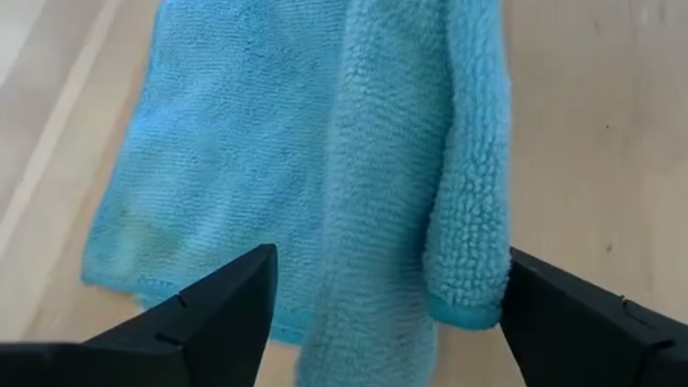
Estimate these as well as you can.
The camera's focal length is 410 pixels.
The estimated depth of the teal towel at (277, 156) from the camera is 17.6 centimeters.
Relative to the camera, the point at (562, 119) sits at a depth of 16.4 centimeters.
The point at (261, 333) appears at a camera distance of 9.3 centimeters.
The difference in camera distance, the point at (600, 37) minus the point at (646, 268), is 3.8 centimeters.
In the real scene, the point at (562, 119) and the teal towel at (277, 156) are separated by 11.6 centimeters, point to point.
